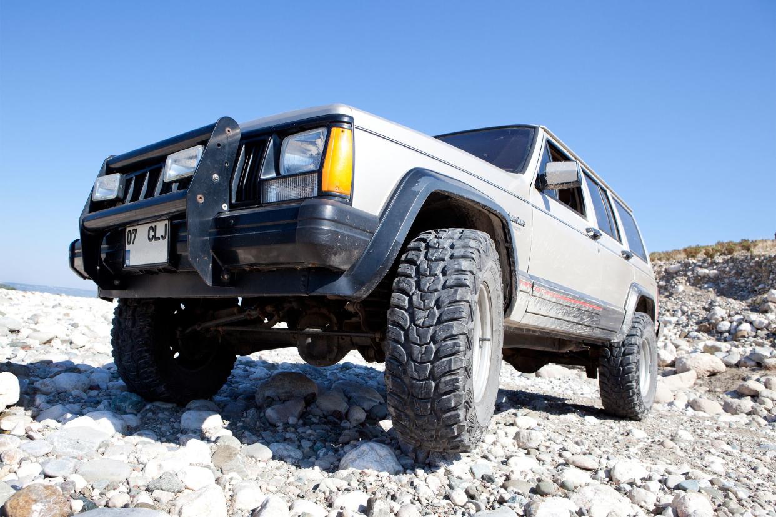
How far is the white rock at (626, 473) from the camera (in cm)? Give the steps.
Endpoints: (608, 474), (646, 468)
Real size ≈ 17.5 cm
Size in the image = √((646 - 608)² + (474 - 468)²) = 38 px
Focal length ≈ 550 px
Depth = focal length × real size / size in the image = 550 × 17.5 / 38 = 253.3 cm
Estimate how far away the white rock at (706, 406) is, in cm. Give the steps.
Endpoints: (689, 401), (723, 410)
Real size ≈ 36.0 cm
Size in the image = √((723 - 689)² + (410 - 401)²) = 35 px
Depth = focal length × real size / size in the image = 550 × 36.0 / 35 = 565.7 cm
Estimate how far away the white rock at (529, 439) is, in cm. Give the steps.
Endpoints: (514, 438), (542, 438)
Real size ≈ 15.8 cm
Size in the image = 542 - 514 = 28 px
Depth = focal length × real size / size in the image = 550 × 15.8 / 28 = 310.4 cm
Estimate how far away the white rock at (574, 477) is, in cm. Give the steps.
Endpoints: (556, 479), (592, 479)
Real size ≈ 15.7 cm
Size in the image = 592 - 556 = 36 px
Depth = focal length × real size / size in the image = 550 × 15.7 / 36 = 239.9 cm
